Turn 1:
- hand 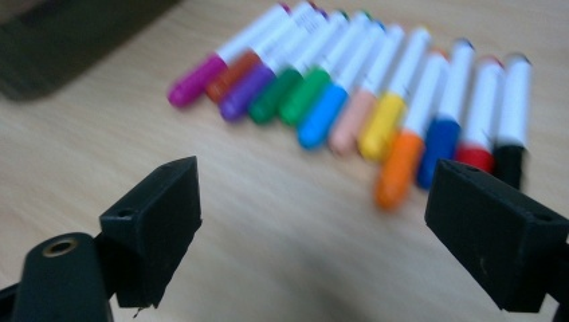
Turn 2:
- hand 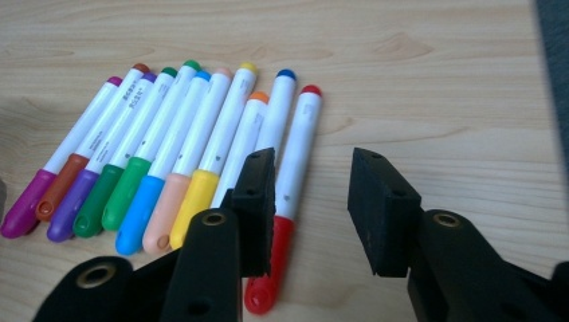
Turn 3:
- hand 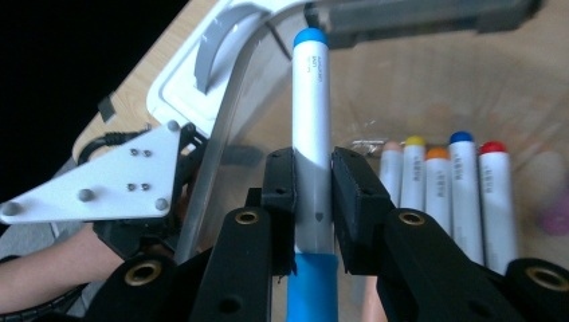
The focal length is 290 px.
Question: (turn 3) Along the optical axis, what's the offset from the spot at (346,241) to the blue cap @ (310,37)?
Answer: Approx. 4.5 cm

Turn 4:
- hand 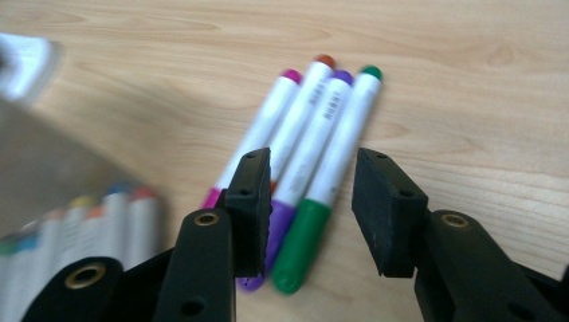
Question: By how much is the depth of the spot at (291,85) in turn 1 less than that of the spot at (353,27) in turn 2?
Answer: 3.2 cm

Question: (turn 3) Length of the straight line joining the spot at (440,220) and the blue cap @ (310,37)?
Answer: Approx. 14.0 cm

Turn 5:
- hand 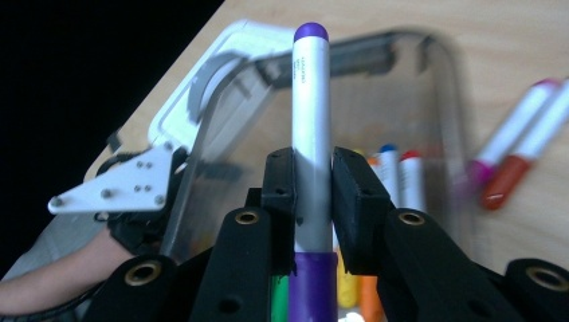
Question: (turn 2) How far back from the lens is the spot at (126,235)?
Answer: Approx. 16.6 cm

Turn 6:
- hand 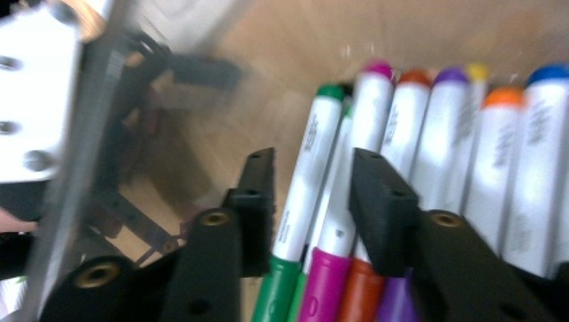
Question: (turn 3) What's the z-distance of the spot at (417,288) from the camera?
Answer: Approx. 5.3 cm

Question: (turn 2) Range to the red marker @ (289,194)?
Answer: Approx. 15.6 cm

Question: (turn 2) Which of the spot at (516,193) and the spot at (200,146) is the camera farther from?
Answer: The spot at (200,146)

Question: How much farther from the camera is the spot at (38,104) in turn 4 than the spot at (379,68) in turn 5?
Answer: 7.9 cm

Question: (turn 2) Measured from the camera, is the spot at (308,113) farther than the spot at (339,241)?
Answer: Yes

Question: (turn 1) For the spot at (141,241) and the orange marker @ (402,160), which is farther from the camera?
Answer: The orange marker @ (402,160)

